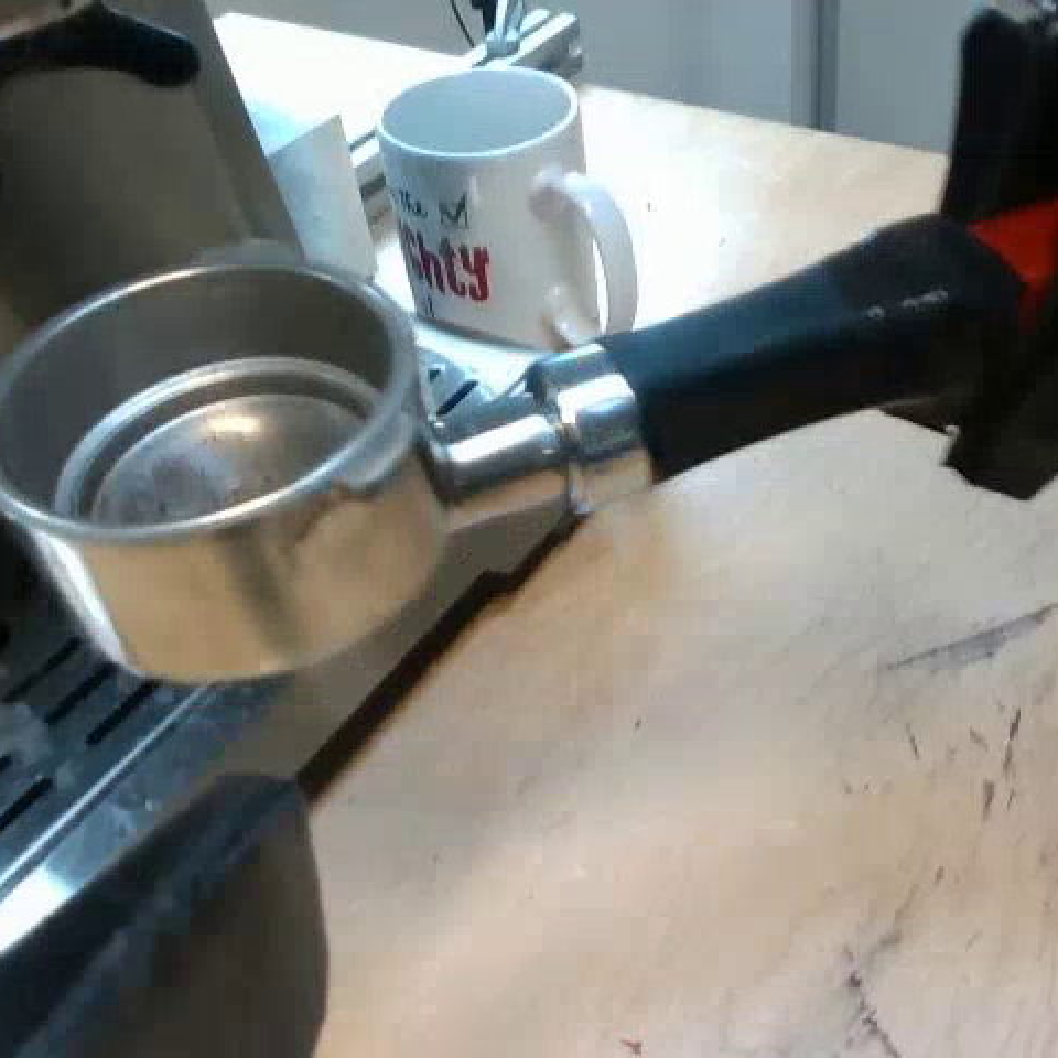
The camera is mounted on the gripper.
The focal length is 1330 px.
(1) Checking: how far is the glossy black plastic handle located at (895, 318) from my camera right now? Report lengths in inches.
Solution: I'd estimate 8.9 inches.
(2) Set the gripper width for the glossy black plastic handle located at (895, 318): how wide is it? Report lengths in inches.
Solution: Looks like 1.0 inches.
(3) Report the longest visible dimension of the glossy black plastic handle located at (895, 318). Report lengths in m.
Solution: Estimated 0.067 meters.
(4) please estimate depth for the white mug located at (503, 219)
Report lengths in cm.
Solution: Depth: 51.8 centimeters.
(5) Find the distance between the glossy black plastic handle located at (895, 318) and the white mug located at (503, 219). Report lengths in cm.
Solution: Close to 32.4 centimeters.
